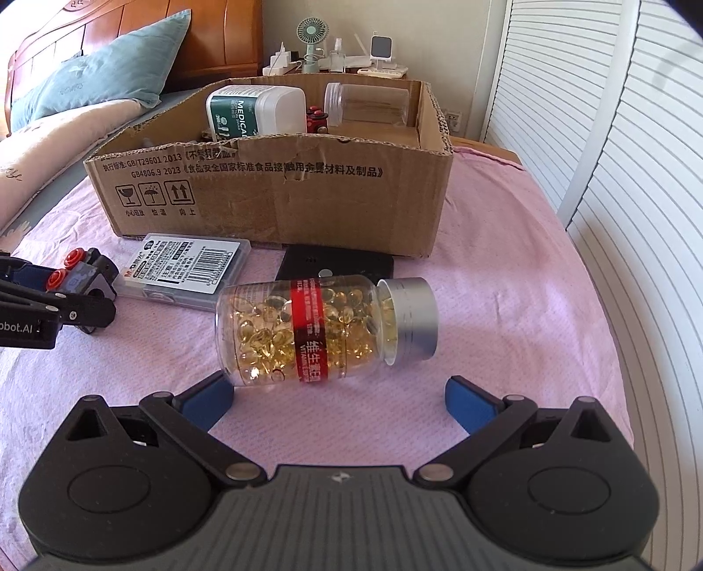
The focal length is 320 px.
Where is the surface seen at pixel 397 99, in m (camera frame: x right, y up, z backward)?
(0.065, 0.223, -0.311)

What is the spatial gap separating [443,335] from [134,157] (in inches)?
8.62

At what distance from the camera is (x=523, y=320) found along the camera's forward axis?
17.8cm

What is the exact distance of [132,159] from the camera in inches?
6.57

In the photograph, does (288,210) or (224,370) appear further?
(288,210)

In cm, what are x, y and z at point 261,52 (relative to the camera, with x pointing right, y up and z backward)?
(-27.2, 86.8, -87.7)

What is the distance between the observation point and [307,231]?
19.8 centimetres

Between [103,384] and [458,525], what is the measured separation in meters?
0.18

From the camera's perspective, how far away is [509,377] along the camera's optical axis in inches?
6.03

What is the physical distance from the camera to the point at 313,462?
12.7 cm

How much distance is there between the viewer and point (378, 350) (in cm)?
13.2

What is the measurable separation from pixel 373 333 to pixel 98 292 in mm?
171

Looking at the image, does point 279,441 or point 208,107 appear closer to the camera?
point 279,441

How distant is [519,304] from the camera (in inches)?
7.34

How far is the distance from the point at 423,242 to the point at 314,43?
3.366 ft

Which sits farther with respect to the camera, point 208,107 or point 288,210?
point 208,107

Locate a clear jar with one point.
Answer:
(369, 106)

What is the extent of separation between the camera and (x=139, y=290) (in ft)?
0.59
